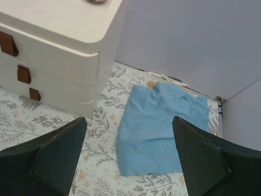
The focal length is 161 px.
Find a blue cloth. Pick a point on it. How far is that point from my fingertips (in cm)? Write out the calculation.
Where the fingertips would meet: pixel (129, 120), depth ≈ 14.9 cm
Blue cloth: pixel (161, 118), depth ≈ 44.3 cm
Forward = object depth - fingertip depth = 44.3 - 14.9 = 29.4 cm
Right of the fingertips ≈ 8.6 cm
Down from the fingertips ≈ 3.3 cm
Distance = √(forward² + right² + down²) = √(29.4² + 8.6² + 3.3²) = 30.8 cm
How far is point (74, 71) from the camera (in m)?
0.267
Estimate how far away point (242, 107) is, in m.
0.517
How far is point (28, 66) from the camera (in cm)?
29.2
